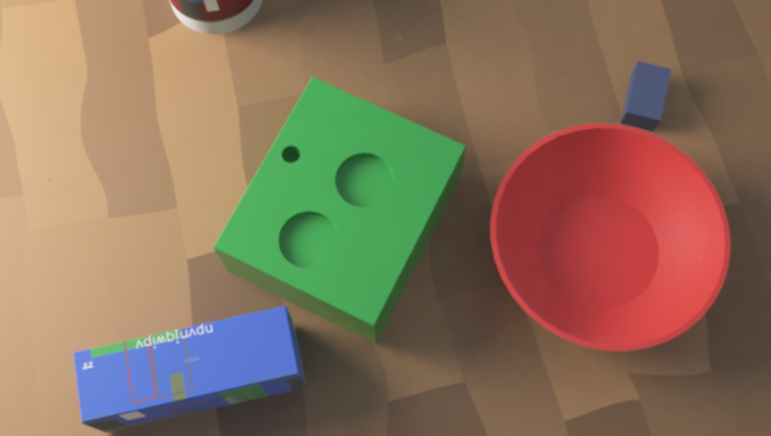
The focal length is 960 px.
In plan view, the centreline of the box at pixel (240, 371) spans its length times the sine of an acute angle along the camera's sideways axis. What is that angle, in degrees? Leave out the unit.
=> 78
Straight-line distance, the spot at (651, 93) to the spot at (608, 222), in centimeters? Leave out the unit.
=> 8.4
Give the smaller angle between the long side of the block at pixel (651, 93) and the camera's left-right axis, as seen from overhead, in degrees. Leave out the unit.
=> 74
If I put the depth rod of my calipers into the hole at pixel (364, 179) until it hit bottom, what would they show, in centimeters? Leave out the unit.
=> 0.6
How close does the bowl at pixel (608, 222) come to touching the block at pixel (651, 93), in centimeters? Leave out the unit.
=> 2.4
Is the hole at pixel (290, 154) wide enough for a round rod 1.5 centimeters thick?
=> Nope.
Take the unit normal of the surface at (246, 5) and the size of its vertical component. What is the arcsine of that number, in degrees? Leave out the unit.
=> 0
